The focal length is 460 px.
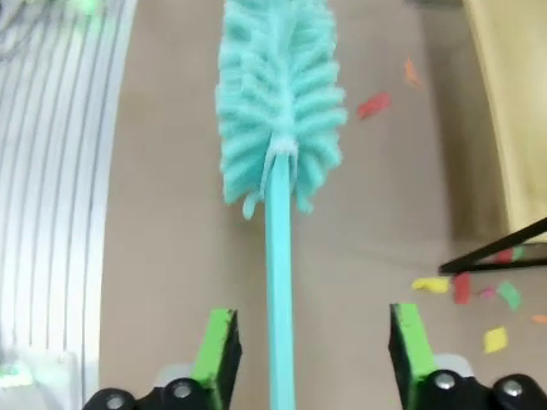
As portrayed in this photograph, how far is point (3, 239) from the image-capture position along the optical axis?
63.9 cm

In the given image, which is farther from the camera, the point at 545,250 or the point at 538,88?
the point at 545,250

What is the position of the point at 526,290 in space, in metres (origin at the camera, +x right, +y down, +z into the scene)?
(0.318, 0.111, 0.509)

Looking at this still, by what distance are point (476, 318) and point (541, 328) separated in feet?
0.32

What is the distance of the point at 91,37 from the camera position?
73.7 centimetres

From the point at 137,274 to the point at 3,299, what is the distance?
11.71 inches

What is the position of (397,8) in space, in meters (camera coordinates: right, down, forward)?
(0.180, -0.287, 0.605)

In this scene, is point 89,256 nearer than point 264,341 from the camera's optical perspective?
No

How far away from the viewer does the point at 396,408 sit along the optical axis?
1.542ft

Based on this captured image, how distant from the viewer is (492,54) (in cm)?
40.3

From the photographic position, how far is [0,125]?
689 millimetres

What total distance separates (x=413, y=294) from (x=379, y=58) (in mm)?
312

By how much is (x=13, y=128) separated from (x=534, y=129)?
76.5 centimetres

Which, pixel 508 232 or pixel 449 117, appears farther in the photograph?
pixel 449 117

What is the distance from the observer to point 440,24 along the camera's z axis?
60.3cm

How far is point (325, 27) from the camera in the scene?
0.25 m

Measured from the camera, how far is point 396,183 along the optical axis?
1.766ft

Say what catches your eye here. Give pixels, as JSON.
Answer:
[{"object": "handle", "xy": [281, 310]}]
